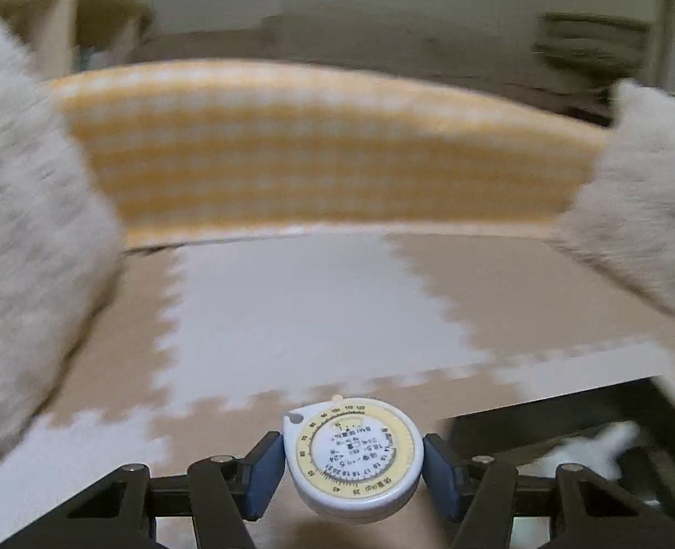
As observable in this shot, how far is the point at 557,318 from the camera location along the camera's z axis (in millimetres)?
430

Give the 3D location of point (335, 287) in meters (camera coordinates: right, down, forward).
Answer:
(-0.002, 0.014, 0.443)

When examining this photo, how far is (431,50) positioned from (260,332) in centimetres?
177.2

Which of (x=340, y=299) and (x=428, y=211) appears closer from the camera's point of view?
(x=340, y=299)

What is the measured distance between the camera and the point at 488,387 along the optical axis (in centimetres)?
31.8

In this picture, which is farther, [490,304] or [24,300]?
[490,304]

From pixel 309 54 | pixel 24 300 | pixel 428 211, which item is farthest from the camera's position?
pixel 309 54

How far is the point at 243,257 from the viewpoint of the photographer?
49.4cm

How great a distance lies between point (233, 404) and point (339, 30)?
5.697 feet

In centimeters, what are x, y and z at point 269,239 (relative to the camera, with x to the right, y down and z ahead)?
(-9.0, -4.8, 54.2)

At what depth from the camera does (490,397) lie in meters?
0.31

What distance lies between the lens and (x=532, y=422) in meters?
0.22

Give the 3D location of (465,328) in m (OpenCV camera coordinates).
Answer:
(0.130, 0.052, 0.395)

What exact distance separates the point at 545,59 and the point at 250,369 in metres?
2.43

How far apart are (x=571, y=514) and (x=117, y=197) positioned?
1.763 feet

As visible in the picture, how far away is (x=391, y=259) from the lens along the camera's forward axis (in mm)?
516

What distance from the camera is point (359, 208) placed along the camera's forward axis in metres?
0.56

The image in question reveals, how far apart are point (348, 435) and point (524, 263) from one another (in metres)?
0.52

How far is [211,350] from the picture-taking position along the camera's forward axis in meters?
0.33

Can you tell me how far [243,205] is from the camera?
1.712ft

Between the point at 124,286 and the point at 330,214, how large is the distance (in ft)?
0.94

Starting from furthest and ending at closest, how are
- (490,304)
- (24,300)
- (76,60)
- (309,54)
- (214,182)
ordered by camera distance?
(309,54) → (76,60) → (214,182) → (490,304) → (24,300)

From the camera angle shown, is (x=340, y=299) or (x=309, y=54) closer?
(x=340, y=299)
